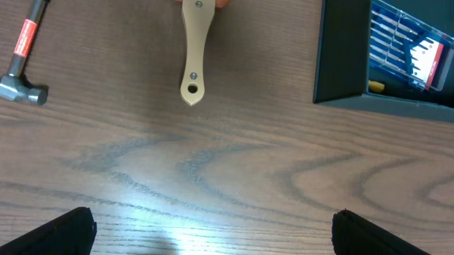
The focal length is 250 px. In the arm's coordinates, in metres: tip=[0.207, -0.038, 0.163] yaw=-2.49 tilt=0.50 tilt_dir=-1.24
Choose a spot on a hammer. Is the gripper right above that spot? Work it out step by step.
Hammer: pixel (10, 87)
Spot straight below the gripper: (185, 169)
Offset right in the picture ~ -0.166 m
Offset up in the picture ~ 0.079 m
Picture right, in the arm's axes = (cos(yaw), sin(yaw)) = (cos(-2.49), sin(-2.49)) = (-0.795, -0.606)
Picture up, in the arm's axes = (-sin(yaw), cos(yaw)) = (0.606, -0.795)
Move = offset right * picture right + offset up * picture up = -0.166 * (-0.795, -0.606) + 0.079 * (0.606, -0.795) = (0.180, 0.038) m
Target = tip + move = (0.207, -0.038) + (0.180, 0.038) = (0.387, 0.000) m
Length of the move = sqrt(0.180**2 + 0.038**2) = 0.184 m
Lined up (within 0.02 m)? 0.184 >= 0.02, so no
